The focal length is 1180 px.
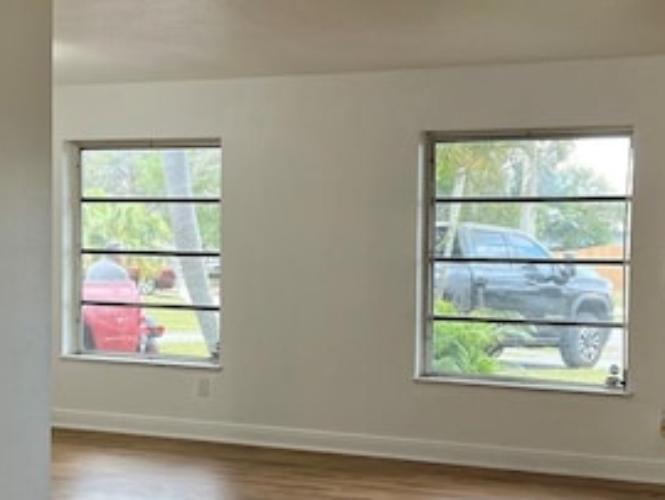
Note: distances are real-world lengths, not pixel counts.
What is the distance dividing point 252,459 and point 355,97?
2257 mm

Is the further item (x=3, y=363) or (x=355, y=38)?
(x=355, y=38)

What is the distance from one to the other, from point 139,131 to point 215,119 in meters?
0.59

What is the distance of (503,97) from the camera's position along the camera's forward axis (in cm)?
681

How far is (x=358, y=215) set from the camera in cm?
720

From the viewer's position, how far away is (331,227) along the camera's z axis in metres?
7.28

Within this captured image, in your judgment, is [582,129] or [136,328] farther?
[136,328]

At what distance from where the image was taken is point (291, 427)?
7380 mm

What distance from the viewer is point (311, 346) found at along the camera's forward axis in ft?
24.0

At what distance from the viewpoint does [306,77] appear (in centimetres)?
731

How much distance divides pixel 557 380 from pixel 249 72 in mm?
2611

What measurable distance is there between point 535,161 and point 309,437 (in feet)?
7.17

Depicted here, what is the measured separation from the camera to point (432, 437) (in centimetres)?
698

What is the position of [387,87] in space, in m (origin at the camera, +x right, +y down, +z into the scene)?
(0.33, -0.96, 7.09)

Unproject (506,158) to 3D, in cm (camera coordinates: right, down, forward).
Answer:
(101, -53, 693)

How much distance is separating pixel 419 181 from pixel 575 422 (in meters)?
1.67

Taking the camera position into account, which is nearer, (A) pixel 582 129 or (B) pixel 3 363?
(B) pixel 3 363

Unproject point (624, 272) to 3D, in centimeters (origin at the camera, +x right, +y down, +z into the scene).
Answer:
(164, 13, 662)

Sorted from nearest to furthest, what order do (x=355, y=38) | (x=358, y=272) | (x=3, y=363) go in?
(x=3, y=363) < (x=355, y=38) < (x=358, y=272)

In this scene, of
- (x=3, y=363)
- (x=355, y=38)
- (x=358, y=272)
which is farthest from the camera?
(x=358, y=272)

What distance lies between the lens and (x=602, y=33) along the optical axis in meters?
5.77

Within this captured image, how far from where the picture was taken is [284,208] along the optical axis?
7.42 m

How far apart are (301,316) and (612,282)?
1916 millimetres
